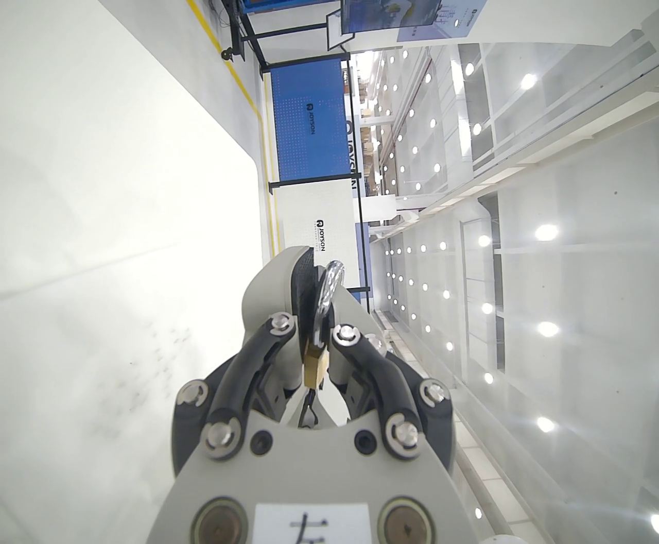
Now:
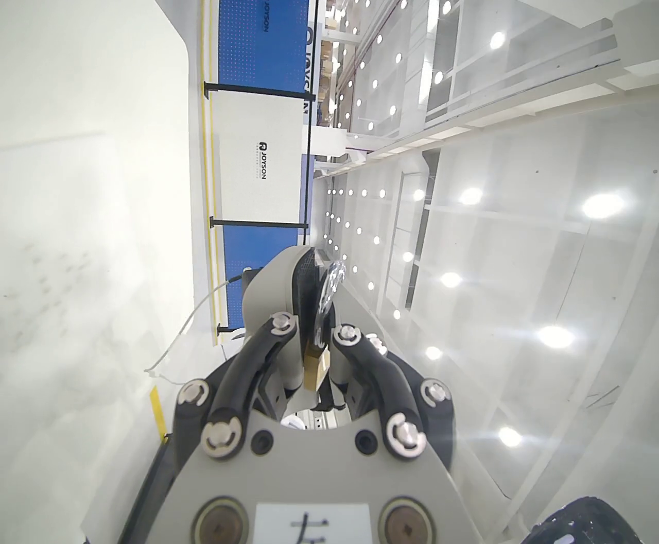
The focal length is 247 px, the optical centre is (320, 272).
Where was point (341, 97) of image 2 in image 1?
[384, 168]
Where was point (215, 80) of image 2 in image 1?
[277, 179]
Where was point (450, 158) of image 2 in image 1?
[510, 198]
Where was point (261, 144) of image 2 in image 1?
[318, 222]
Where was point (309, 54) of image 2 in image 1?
[350, 141]
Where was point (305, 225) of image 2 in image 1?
[366, 288]
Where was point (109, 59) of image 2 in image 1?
[204, 184]
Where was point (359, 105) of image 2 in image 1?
[403, 171]
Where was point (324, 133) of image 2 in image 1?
[373, 202]
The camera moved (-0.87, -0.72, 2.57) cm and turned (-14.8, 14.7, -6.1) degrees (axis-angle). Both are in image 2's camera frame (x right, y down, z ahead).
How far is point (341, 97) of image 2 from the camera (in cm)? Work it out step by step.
Match in image 1: (384, 168)
Lens distortion: small
With the camera's turn undone = (384, 168) rotated by (14.8, -14.7, 6.1) degrees = (339, 94)
Parallax in y = 94 - 97 = -3 px, too small to triangulate
Estimated depth ≈ 718.3 cm
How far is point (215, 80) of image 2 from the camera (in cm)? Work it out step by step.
Match in image 1: (277, 179)
Lens distortion: too large to triangulate
Estimated depth ≈ 240.6 cm
